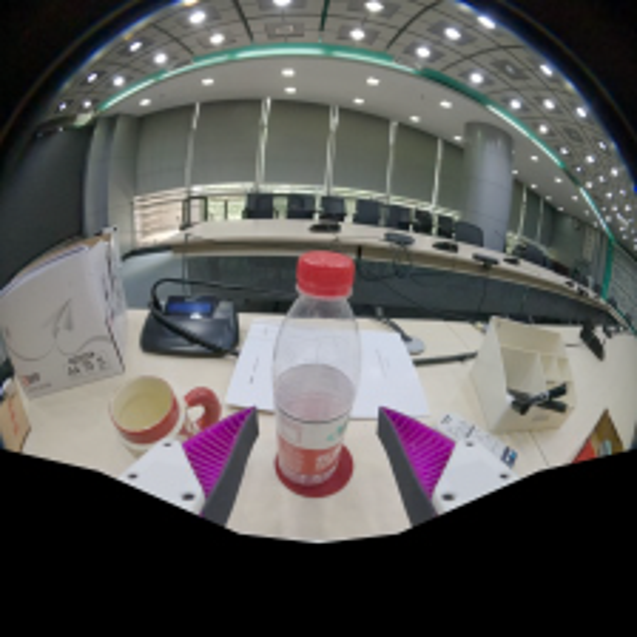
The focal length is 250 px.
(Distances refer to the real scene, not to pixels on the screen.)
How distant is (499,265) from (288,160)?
13.058 ft

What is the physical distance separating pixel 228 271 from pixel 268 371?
5.118 ft

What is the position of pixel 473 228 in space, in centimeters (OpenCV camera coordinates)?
(200.0, -115.0, 263.4)

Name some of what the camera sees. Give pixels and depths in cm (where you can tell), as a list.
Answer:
- conference microphone (194, 322): 41.8 cm
- clear plastic water bottle (319, 356)
- round red coaster (319, 490): 21.6 cm
- white container (530, 371)
- beige cup (143, 413): 17.4 cm
- white box (58, 342)

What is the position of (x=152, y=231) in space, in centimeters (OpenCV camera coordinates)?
(-326.2, -165.8, 379.0)

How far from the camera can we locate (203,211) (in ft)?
12.355

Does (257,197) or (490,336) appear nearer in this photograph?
(490,336)

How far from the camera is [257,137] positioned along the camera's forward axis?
11.595ft

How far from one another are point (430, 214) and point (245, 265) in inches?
182.43

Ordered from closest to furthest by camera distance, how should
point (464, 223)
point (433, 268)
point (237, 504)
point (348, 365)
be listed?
point (348, 365) → point (237, 504) → point (433, 268) → point (464, 223)

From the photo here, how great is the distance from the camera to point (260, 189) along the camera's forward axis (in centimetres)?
407.1

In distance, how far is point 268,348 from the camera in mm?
410

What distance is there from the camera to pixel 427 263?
4.973 feet

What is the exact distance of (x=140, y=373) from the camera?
1.074 feet

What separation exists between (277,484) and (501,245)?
4671 mm

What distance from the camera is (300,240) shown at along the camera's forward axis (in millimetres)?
1408

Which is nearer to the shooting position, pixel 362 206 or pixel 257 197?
pixel 257 197

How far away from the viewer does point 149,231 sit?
376.8 cm
